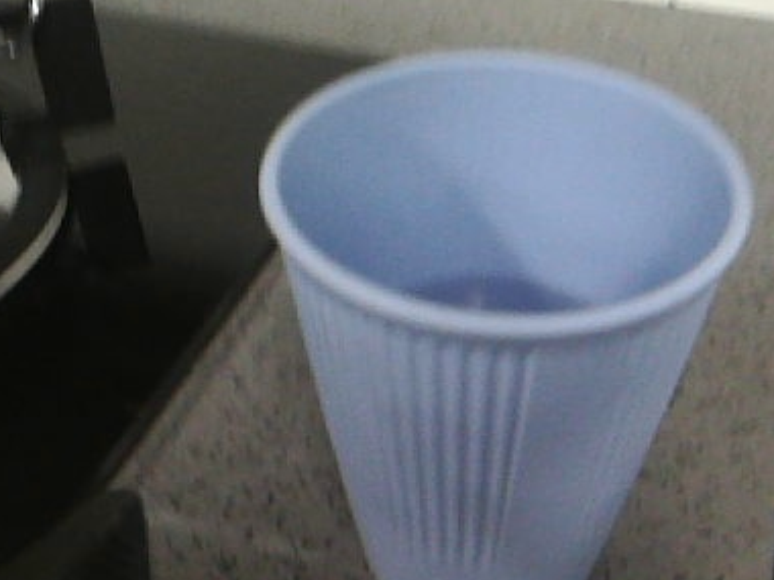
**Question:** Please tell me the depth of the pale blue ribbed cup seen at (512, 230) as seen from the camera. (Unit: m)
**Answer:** About 0.221 m from the camera.

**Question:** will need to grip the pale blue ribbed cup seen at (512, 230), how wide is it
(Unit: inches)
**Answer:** I'd put it at 3.0 in.

